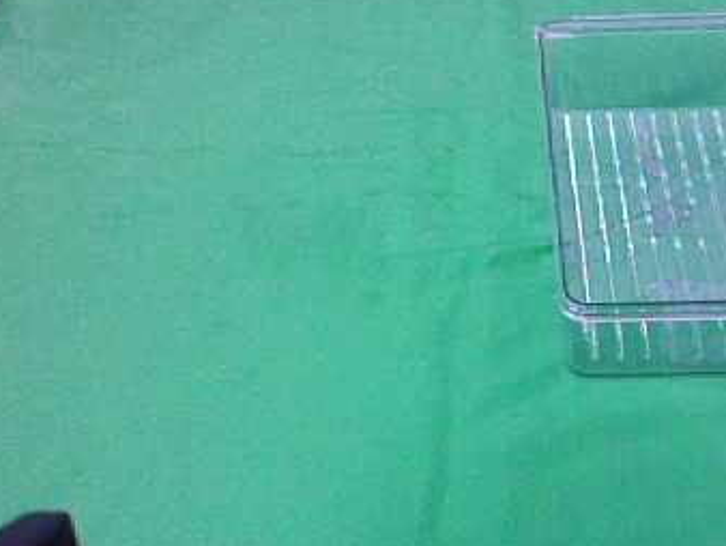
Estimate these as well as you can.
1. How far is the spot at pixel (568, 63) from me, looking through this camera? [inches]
~21.0 inches
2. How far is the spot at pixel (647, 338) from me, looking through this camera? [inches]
~16.6 inches
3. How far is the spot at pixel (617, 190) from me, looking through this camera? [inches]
~19.9 inches
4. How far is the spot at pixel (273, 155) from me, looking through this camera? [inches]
~21.4 inches
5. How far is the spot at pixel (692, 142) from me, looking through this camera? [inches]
~20.6 inches
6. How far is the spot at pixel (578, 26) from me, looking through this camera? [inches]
~20.6 inches
